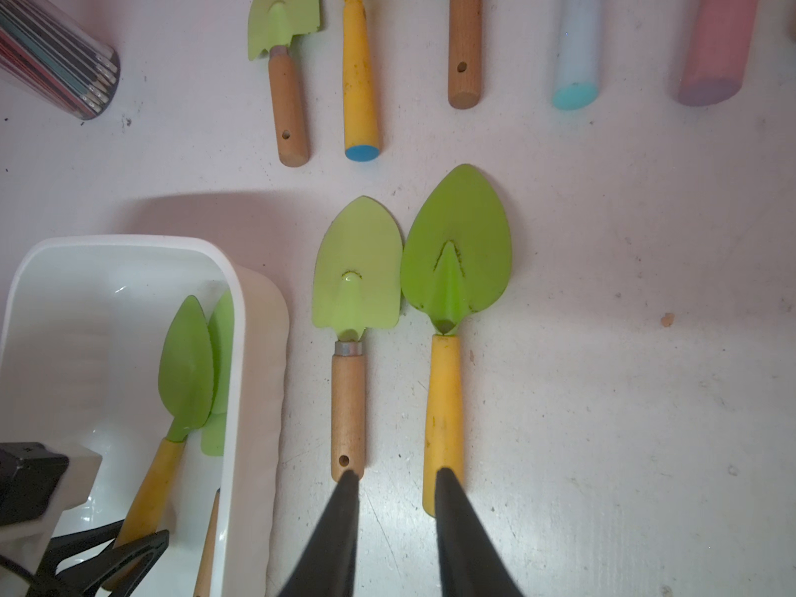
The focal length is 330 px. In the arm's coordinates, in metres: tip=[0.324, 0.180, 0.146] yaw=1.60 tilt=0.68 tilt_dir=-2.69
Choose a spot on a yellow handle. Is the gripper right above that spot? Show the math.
Yellow handle: pixel (446, 407)
Going straight down, the gripper lands at: (455, 417)
Error right in the image ~ -0.005 m
Error up in the image ~ 0.006 m
Image right, in the arm's axes = (cos(yaw), sin(yaw)) = (cos(1.60), sin(1.60)) = (-0.029, 1.000)
Image up, in the arm's axes = (-sin(yaw), cos(yaw)) = (-1.000, -0.029)
Move = error right * image right + error up * image up = -0.005 * (-0.029, 1.000) + 0.006 * (-1.000, -0.029) = (-0.006, -0.005) m
New position = tip + move = (0.324, 0.180) + (-0.006, -0.005) = (0.318, 0.175) m
Distance to move = sqrt((-0.006)**2 + (-0.005)**2) = 0.008 m
Lined up (within 0.02 m)? 0.008 < 0.02, so yes
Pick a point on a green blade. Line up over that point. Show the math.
Green blade: pixel (356, 284)
Going straight down, the gripper lands at: (455, 417)
Error right in the image ~ -0.069 m
Error up in the image ~ 0.079 m
Image right, in the arm's axes = (cos(yaw), sin(yaw)) = (cos(1.60), sin(1.60)) = (-0.029, 1.000)
Image up, in the arm's axes = (-sin(yaw), cos(yaw)) = (-1.000, -0.029)
Move = error right * image right + error up * image up = -0.069 * (-0.029, 1.000) + 0.079 * (-1.000, -0.029) = (-0.077, -0.071) m
New position = tip + move = (0.324, 0.180) + (-0.077, -0.071) = (0.247, 0.109) m
Distance to move = sqrt((-0.077)**2 + (-0.071)**2) = 0.105 m
Already lined up (within 0.02 m)? 0.105 >= 0.02, so no
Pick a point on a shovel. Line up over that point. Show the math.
Shovel: pixel (456, 259)
Going straight down, the gripper lands at: (455, 417)
Error right in the image ~ 0.003 m
Error up in the image ~ 0.088 m
Image right, in the arm's axes = (cos(yaw), sin(yaw)) = (cos(1.60), sin(1.60)) = (-0.029, 1.000)
Image up, in the arm's axes = (-sin(yaw), cos(yaw)) = (-1.000, -0.029)
Move = error right * image right + error up * image up = 0.003 * (-0.029, 1.000) + 0.088 * (-1.000, -0.029) = (-0.088, 0.000) m
New position = tip + move = (0.324, 0.180) + (-0.088, 0.000) = (0.236, 0.180) m
Distance to move = sqrt((-0.088)**2 + 0.000**2) = 0.088 m
Already lined up (within 0.02 m)? 0.088 >= 0.02, so no
